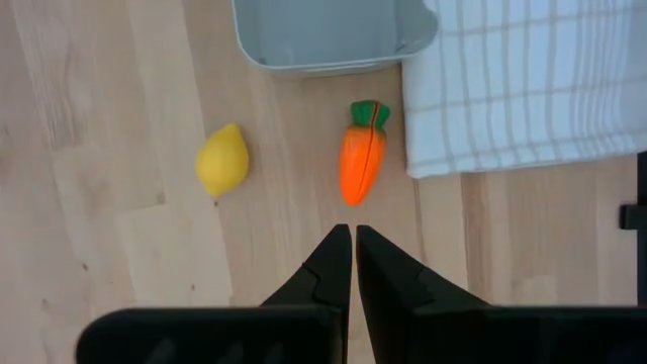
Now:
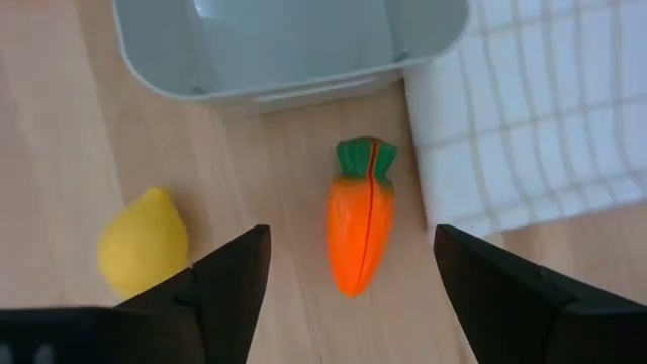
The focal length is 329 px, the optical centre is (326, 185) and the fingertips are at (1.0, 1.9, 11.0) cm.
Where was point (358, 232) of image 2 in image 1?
[360, 162]
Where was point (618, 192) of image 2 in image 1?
[540, 154]
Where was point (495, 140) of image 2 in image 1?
[460, 110]
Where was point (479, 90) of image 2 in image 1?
[452, 74]
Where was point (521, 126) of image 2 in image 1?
[479, 102]
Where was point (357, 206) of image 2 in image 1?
[361, 145]
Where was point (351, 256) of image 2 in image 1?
[354, 176]
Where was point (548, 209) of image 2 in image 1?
[490, 161]
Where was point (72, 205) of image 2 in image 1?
[172, 133]
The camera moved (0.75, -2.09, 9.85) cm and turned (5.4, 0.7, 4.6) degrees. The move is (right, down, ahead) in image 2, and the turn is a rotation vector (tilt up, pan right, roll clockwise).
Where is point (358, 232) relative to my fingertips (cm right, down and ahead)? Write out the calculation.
Match in image 1: (360, 162)
Lens distortion: small
Corrected for the turn = (360, 162) rotated by (-5.4, -0.7, -4.6) degrees = (355, 191)
Disparity in y = 191 - 232 = -41 px
Pixels from centre = 191 - 185 = 6 px
Depth = (focal length · move down - pixels from centre · move ahead) / disparity = (329 · (-2.09) - 6 · 9.85) / (-41) = (-687.61 - 59.1) / (-41) = -746.71 / (-41) = 18.2 cm
Right of the camera = (x - centre x) · depth / focal length = (358 - 326) · 18.2 / 329 = 1.8 cm
Down from the camera = (y - centre y) · depth / focal length = (232 - 185) · 18.2 / 329 = 2.6 cm
From the fingertips = (right, down, depth) - fingertips = (1.8, 2.6, 18.2) - (1.0, 1.9, 11.0) = (0.8, 0.7, 7.2) cm
Is that point where the fingertips would close? no
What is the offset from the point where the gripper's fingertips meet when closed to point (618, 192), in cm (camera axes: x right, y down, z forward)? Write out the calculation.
Match in image 1: (540, 154)
Lens distortion: small
Corrected for the turn = (540, 154) rotated by (-5.4, -0.7, -4.6) degrees = (531, 169)
Disparity in x = 531 - 618 = -87 px
Pixels from centre = 531 - 326 = 205 px
Depth = (focal length · move right - pixels from centre · move ahead) / disparity = (329 · 0.75 - 205 · 9.85) / (-87) = (246.75 - 2019.25) / (-87) = -1772.5 / (-87) = 20.4 cm
Right of the camera ≈ 18.4 cm
Down from the camera ≈ 0.4 cm
From the fingertips = (right, down, depth) - fingertips = (18.4, 0.4, 20.4) - (1.0, 1.9, 11.0) = (17.4, -1.5, 9.4) cm
Is that point where the fingertips would close? no
